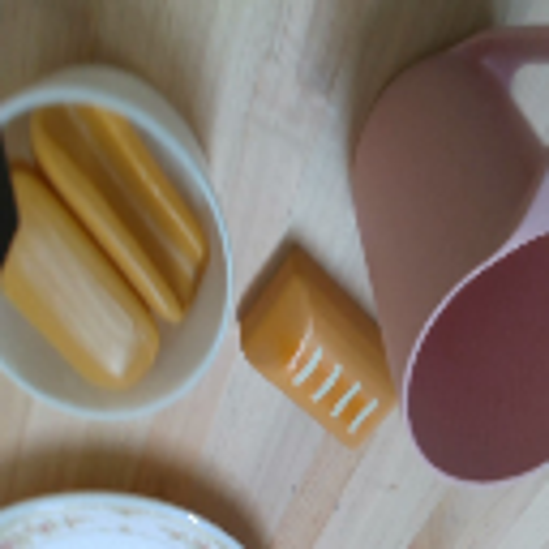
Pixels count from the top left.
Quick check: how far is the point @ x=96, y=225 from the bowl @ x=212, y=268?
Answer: 48 mm
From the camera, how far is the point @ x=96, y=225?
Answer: 202 mm
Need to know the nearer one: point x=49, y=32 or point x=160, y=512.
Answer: point x=49, y=32
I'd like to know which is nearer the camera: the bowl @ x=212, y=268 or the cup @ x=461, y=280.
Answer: the cup
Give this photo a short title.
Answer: Tabletop with toy-like pieces and dishes
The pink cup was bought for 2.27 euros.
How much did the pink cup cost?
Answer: 2.27 euros
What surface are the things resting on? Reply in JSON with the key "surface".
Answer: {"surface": "light wood"}
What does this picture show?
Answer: It shows a pink cup lying on its side, an orange block with white stripes, a white bowl holding yellow pieces, and part of a patterned dish.
